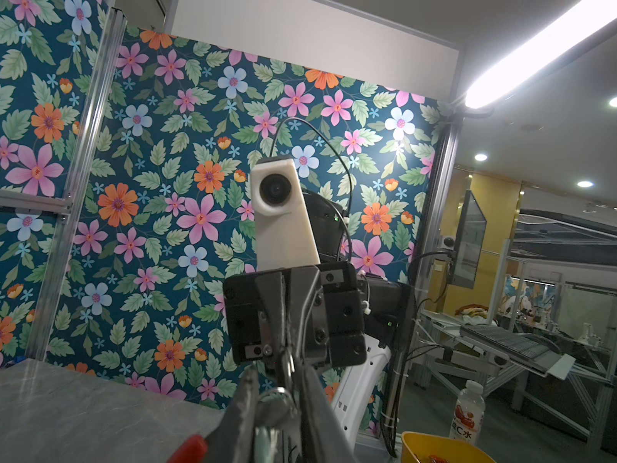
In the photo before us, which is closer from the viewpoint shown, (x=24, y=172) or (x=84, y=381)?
(x=24, y=172)

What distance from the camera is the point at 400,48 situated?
93.3 cm

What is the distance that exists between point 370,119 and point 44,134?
863 mm

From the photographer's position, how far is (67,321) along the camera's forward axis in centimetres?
68.1

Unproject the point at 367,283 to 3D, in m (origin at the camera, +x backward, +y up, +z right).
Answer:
(-0.357, -0.066, 0.076)

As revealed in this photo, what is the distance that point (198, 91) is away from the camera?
73.9 centimetres

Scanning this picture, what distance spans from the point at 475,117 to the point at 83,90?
1.07 m

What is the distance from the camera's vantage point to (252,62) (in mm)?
760

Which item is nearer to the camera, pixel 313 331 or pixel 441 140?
pixel 313 331

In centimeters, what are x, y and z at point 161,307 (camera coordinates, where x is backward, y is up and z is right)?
(-71.5, -21.0, -43.4)

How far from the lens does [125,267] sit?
70.5cm

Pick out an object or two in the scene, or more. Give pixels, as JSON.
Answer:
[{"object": "small ring", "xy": [275, 404]}]

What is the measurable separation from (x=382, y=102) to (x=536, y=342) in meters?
0.74

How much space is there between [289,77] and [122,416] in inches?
36.49

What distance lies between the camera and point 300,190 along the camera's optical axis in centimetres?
18.8

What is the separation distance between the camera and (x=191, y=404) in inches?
25.46

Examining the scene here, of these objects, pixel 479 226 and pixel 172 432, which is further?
pixel 479 226

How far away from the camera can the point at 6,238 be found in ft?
1.74
